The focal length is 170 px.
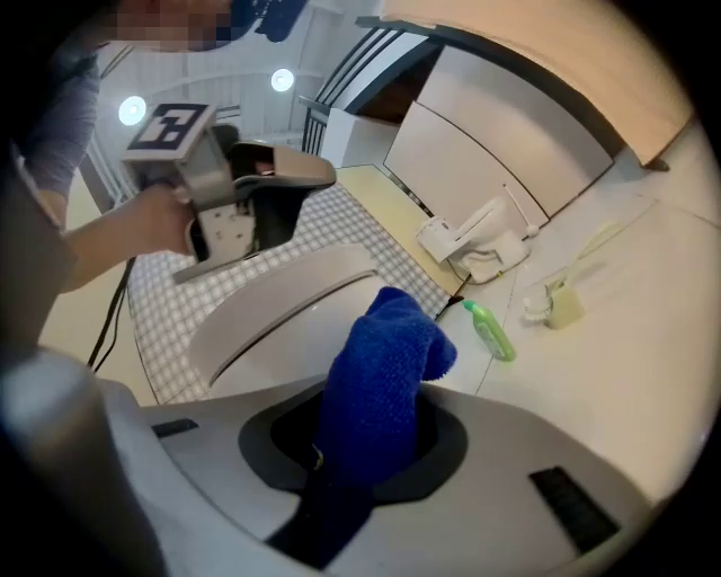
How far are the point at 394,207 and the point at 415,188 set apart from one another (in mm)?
439

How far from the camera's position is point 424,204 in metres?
1.574

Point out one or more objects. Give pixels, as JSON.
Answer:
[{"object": "pale brush holder", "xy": [559, 305]}]

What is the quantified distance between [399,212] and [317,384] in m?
1.544

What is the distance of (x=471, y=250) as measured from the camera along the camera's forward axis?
106.6 cm

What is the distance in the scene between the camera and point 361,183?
56.76 inches

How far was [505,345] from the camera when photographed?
0.402 m

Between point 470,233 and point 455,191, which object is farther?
point 455,191

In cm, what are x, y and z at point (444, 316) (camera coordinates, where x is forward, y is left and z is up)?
(111.1, -56.7, -18.3)

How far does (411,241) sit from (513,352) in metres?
1.065

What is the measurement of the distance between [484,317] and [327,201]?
1256 millimetres

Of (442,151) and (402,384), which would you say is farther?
(442,151)

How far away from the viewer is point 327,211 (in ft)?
3.803

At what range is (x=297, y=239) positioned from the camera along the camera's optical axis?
38.82 inches

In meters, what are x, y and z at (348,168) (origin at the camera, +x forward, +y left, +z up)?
(1.507, 0.142, 1.226)

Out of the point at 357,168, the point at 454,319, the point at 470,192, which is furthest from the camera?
the point at 357,168

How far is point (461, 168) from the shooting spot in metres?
1.150

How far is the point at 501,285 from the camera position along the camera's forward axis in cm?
80.0
